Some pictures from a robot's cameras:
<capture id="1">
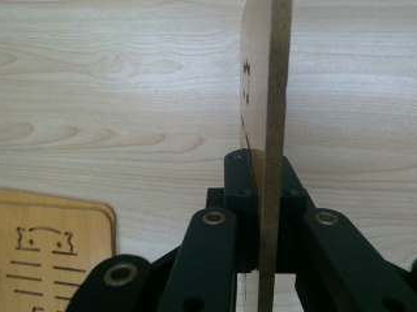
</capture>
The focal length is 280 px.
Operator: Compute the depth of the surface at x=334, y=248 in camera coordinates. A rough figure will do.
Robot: 60 mm
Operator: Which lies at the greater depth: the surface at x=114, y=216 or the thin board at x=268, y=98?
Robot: the surface at x=114, y=216
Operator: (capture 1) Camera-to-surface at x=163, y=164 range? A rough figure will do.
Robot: 244 mm
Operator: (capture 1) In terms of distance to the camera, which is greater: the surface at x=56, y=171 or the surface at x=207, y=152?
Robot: the surface at x=56, y=171
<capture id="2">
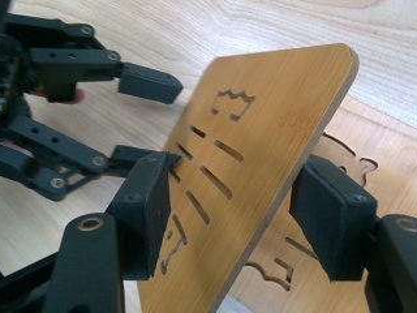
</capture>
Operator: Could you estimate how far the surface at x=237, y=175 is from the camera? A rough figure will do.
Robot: 97 mm
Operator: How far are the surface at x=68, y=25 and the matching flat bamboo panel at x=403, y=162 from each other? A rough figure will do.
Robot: 212 mm
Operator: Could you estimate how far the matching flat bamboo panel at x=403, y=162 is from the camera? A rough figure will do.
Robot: 160 mm
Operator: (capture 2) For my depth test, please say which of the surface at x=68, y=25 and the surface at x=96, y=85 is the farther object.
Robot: the surface at x=96, y=85
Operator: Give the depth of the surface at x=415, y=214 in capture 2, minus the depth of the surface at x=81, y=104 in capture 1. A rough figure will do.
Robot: -104 mm
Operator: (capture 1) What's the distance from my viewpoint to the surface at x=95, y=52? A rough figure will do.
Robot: 252 mm
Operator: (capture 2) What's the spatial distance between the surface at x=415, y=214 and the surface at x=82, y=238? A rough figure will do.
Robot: 172 mm
